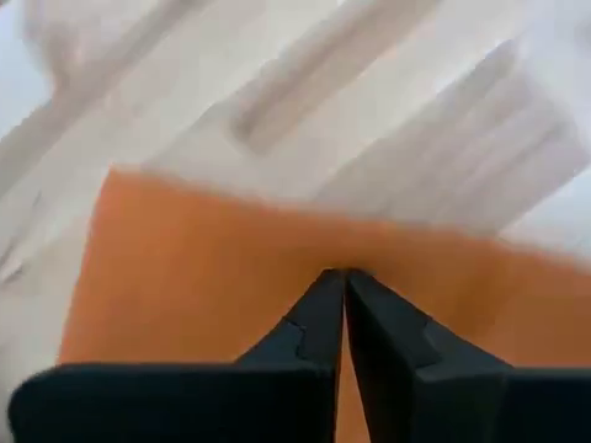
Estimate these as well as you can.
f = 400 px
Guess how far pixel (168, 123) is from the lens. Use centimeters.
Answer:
13.6 cm
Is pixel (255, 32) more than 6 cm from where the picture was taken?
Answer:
Yes
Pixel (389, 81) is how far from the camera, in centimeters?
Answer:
12.8 cm
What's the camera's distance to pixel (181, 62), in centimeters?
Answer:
13.8 cm
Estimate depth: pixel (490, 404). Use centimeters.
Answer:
3.7 cm
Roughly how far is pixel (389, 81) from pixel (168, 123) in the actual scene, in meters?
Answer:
0.075 m
